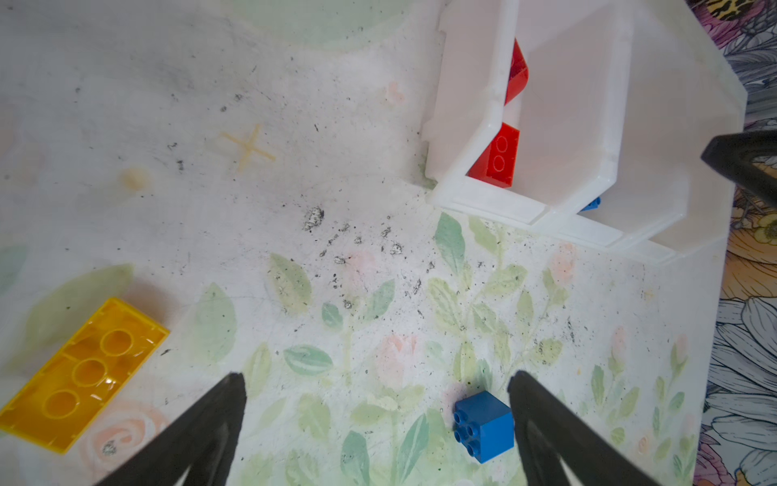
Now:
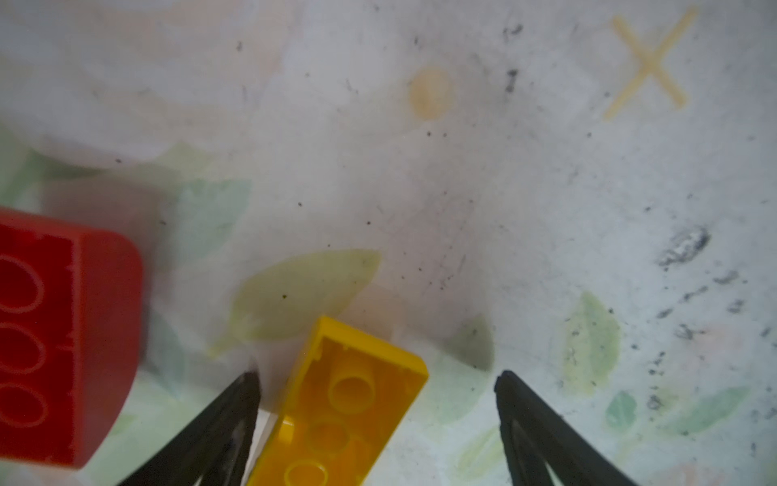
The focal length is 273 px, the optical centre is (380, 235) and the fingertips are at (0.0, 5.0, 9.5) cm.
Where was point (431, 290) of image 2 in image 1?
[174, 277]
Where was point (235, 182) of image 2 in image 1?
[14, 247]
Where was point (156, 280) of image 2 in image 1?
out of view
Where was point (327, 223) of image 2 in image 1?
[90, 256]
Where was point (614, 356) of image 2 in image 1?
[308, 284]
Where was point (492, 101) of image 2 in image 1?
[174, 175]
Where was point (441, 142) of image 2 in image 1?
[151, 199]
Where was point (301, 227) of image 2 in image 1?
[71, 262]
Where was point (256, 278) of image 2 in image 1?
[43, 301]
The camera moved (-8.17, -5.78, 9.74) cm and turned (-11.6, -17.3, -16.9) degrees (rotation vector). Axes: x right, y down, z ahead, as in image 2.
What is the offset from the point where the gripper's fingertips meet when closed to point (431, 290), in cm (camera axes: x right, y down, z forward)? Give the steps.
In image 1: (174, 277)
Lens distortion: small
With the camera's turn undone = (174, 277) rotated by (11.6, 17.3, 16.9) degrees = (285, 178)
Parallax in x = 285 - 431 = -146 px
Pixels from centre = 285 - 380 = -95 px
Depth = (focal length * move right - pixels from centre * move ahead) / parallax = (273 * (-8.17) - (-95) * 9.74) / (-146) = (-2230.41 - (-925.3)) / (-146) = -1305.11 / (-146) = 8.9 cm
Right of the camera = (x - centre x) * depth / focal length = (431 - 380) * 8.9 / 273 = 1.7 cm
Down from the camera = (y - centre y) * depth / focal length = (290 - 235) * 8.9 / 273 = 1.8 cm
From the fingertips = (right, down, depth) - fingertips = (1.7, 1.8, 8.9) - (0.0, 5.0, 9.5) = (1.7, -3.2, -0.6) cm
If I closed now, would that point be between the fingertips? no
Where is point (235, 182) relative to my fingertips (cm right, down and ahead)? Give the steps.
In image 1: (14, 247)
Lens distortion: small, but non-square pixels can throw off triangulation
Depth ≈ 7.7 cm
Right of the camera = (x - centre x) * depth / focal length = (235 - 380) * 7.7 / 273 = -4.1 cm
Down from the camera = (y - centre y) * depth / focal length = (182 - 235) * 7.7 / 273 = -1.5 cm
From the fingertips = (right, down, depth) - fingertips = (-4.1, -1.5, 7.7) - (0.0, 5.0, 9.5) = (-4.1, -6.5, -1.8) cm
If I closed now, would that point be between the fingertips? no
